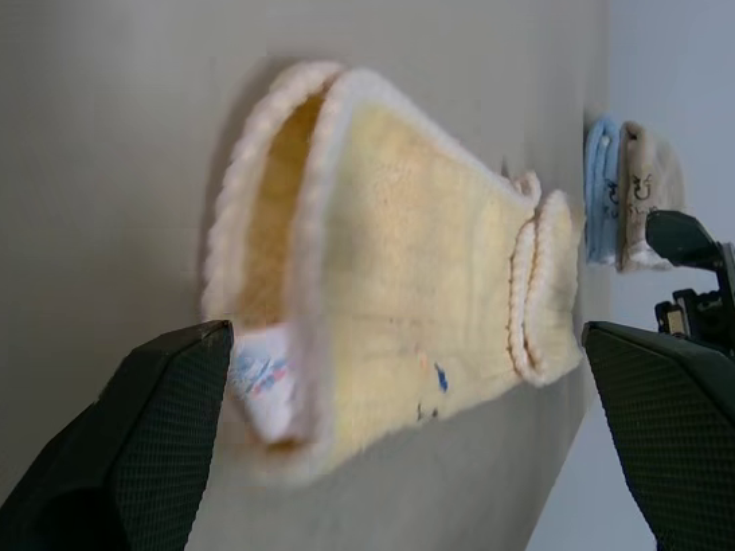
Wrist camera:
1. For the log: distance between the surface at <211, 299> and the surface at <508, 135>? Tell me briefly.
Roughly 25.4cm.
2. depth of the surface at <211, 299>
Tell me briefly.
Somewhere near 11.3cm.
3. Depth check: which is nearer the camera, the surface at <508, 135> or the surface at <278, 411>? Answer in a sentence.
The surface at <278, 411> is nearer the lens.
